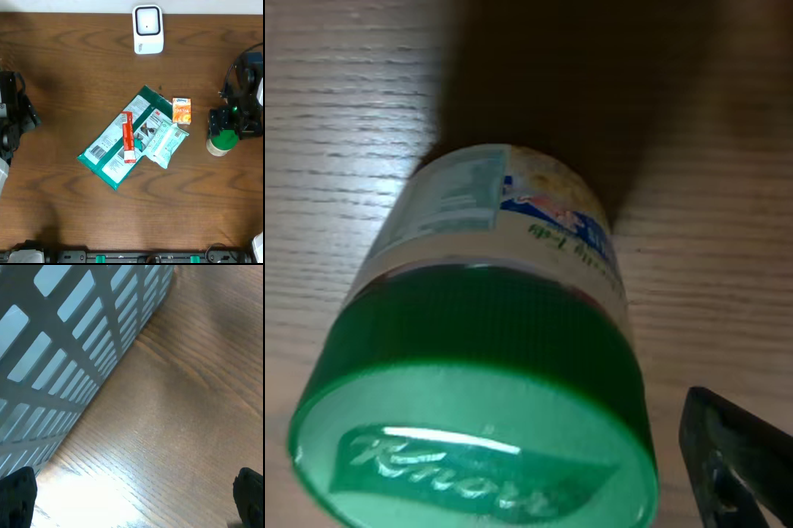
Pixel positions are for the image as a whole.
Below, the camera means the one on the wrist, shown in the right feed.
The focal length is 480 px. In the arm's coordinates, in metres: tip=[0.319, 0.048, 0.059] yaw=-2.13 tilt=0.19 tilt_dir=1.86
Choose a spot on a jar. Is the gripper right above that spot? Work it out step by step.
Jar: pixel (494, 295)
Spot straight below the gripper: (459, 436)
Error right in the picture ≈ 0.005 m
Error up in the picture ≈ 0.033 m
Picture right, in the arm's axes = (cos(yaw), sin(yaw)) = (cos(-2.13), sin(-2.13)) = (-0.531, -0.848)
Picture up, in the arm's axes = (-sin(yaw), cos(yaw)) = (0.848, -0.531)
Move = error right × picture right + error up × picture up = 0.005 × (-0.531, -0.848) + 0.033 × (0.848, -0.531) = (0.025, -0.022) m
New position = tip + move = (0.319, 0.048) + (0.025, -0.022) = (0.344, 0.026) m
Distance to move = √(0.025² + (-0.022)²) = 0.033 m
Lined up (within 0.02 m)? 0.033 ≥ 0.02, so no
